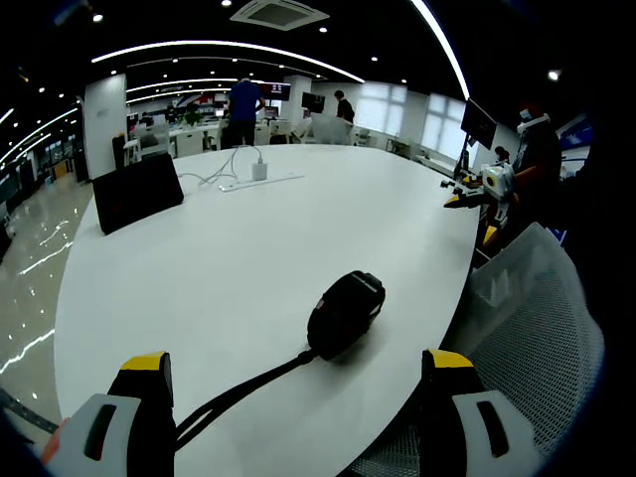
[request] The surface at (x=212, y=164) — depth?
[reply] Approx. 74.9 centimeters.
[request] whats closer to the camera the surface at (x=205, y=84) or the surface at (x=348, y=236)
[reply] The surface at (x=348, y=236).
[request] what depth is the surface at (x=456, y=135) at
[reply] Approx. 369.0 centimeters.
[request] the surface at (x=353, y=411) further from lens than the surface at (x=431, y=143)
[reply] No.
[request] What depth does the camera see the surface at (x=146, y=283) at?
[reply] Approx. 24.4 centimeters.
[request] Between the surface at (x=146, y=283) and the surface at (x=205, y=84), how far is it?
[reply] Approx. 764.4 centimeters.
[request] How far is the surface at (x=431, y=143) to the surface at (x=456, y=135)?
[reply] Approx. 76.6 centimeters.
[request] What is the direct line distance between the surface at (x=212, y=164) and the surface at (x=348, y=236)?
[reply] Approx. 66.0 centimeters.
